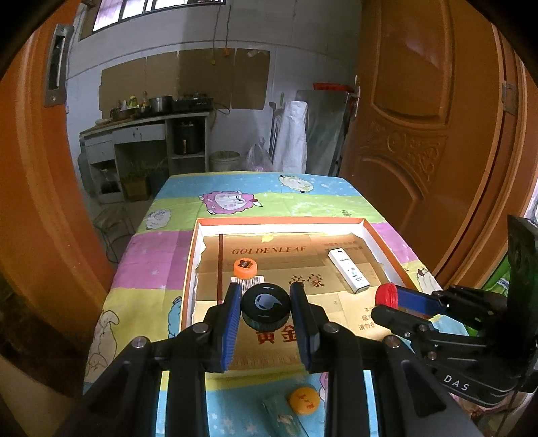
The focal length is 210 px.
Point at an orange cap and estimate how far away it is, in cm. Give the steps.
Position in the image: (245, 267)
Endpoints: (233, 268), (257, 268)
Apparent size = 257 - 233 = 24 px
Actual size ~ 2.9 cm
Depth = focal length * actual size / apparent size = 210 * 2.9 / 24 = 25.4 cm
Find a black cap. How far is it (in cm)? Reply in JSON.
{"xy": [266, 305], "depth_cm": 11.9}
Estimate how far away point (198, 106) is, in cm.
127.4
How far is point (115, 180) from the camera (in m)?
1.500
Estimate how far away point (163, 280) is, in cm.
24.7
